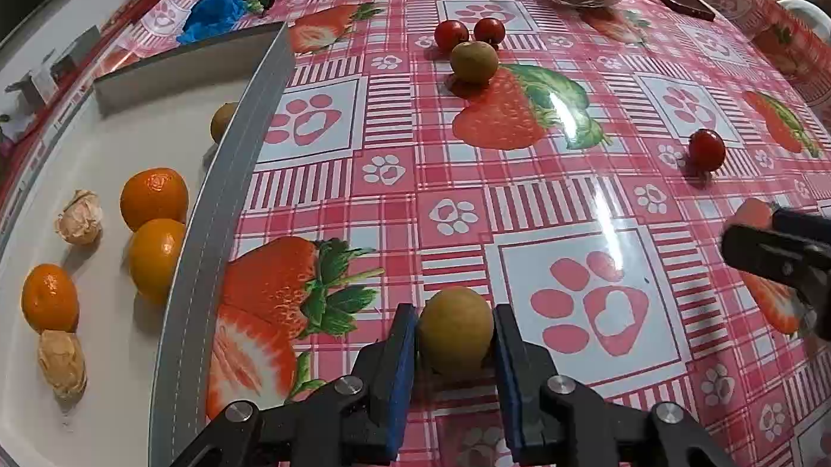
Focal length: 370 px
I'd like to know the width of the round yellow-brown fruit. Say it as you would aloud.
Twenty-three millimetres

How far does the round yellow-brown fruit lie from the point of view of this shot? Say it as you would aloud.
One hundred two millimetres

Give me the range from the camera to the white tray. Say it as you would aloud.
One hundred thirty-four millimetres

